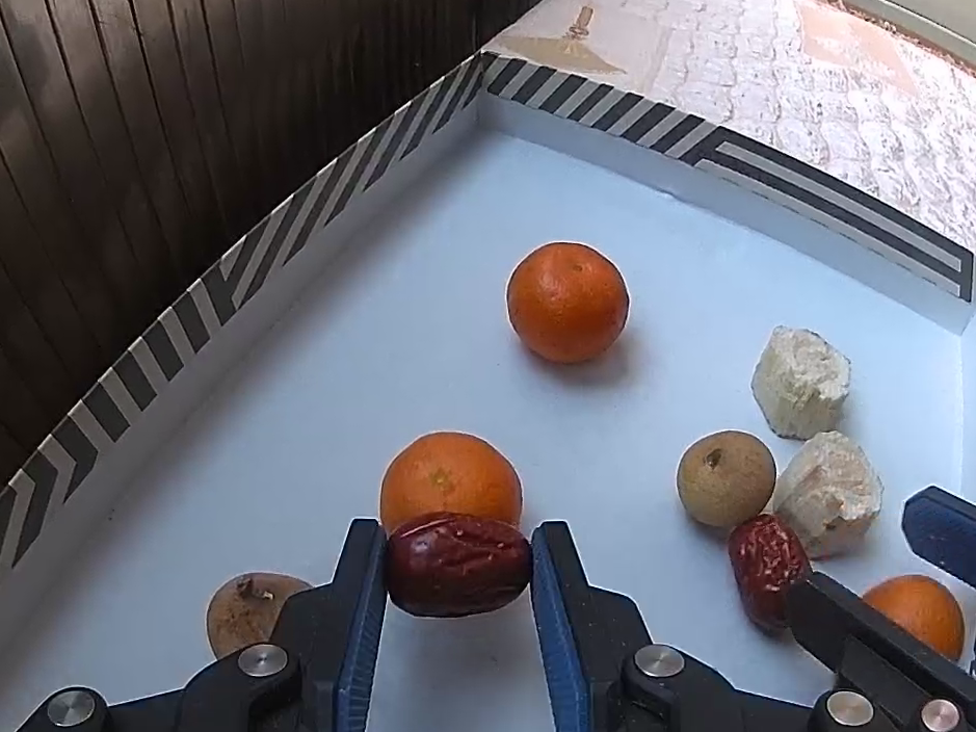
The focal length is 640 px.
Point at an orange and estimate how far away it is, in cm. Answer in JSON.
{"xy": [570, 299], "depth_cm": 16.3}
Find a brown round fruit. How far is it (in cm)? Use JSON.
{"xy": [726, 473], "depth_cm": 13.9}
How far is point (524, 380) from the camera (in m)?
0.179
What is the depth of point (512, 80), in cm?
22.8
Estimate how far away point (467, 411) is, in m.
0.172
